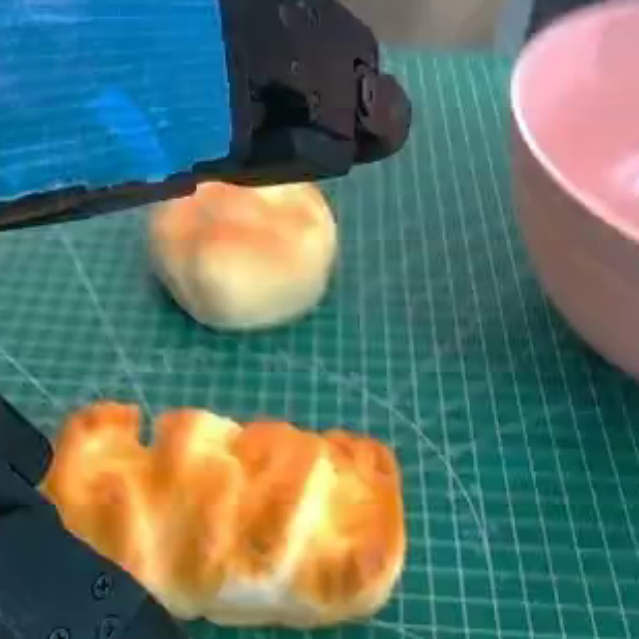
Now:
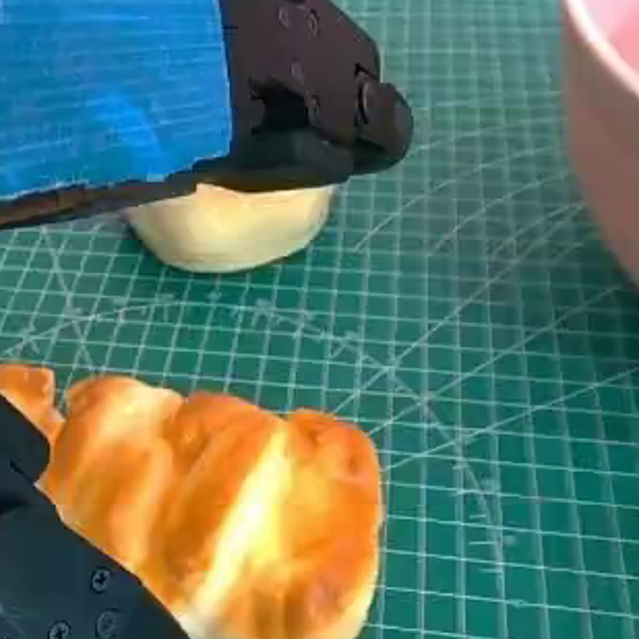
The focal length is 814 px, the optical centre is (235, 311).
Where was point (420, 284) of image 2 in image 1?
[406, 335]
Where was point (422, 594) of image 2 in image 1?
[430, 570]
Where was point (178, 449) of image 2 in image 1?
[246, 463]
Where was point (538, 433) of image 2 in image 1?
[506, 448]
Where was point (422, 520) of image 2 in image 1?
[425, 515]
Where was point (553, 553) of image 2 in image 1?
[524, 536]
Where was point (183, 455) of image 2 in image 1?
[250, 468]
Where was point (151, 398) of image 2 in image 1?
[220, 426]
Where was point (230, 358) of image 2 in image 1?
[260, 397]
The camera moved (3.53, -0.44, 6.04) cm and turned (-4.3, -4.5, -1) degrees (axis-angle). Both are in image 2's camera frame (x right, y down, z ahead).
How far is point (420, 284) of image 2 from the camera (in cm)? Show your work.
Same point in image 1: (406, 335)
Lens distortion: small
Corrected for the turn = (406, 335) rotated by (4.3, 4.5, 1) degrees = (474, 277)
Disparity in x = 474 - 420 = 54 px
Pixels from centre = 474 - 235 = 239 px
Depth = (focal length * move right - pixels from centre * move ahead) / disparity = (814 * 3.53 - 239 * 6.04) / 54 = (2873.42 - 1443.56) / 54 = 1429.86 / 54 = 26.5 cm
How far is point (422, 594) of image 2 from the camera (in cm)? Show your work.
Same point in image 1: (430, 570)
Lens distortion: small
Corrected for the turn = (430, 570) rotated by (4.3, 4.5, 1) degrees = (490, 513)
Disparity in y = 513 - 594 = -81 px
Pixels from centre = 513 - 311 = 202 px
Depth = (focal length * move down - pixels from centre * move ahead) / disparity = (814 * (-0.44) - 202 * 6.04) / (-81) = (-358.16 - 1220.08) / (-81) = -1578.24 / (-81) = 19.5 cm
